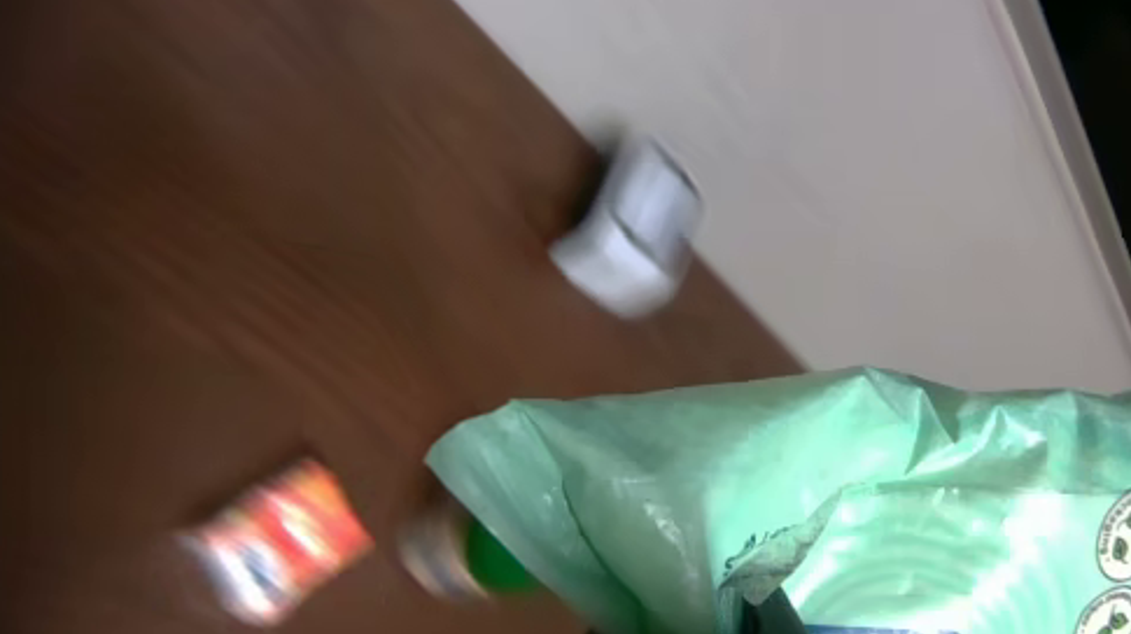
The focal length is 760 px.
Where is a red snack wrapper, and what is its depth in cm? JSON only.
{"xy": [287, 537], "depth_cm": 43.0}
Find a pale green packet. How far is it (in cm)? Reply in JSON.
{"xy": [971, 525], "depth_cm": 9.9}
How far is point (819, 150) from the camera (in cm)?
69.5
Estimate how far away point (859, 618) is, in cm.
9.6
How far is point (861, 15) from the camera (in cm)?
56.7
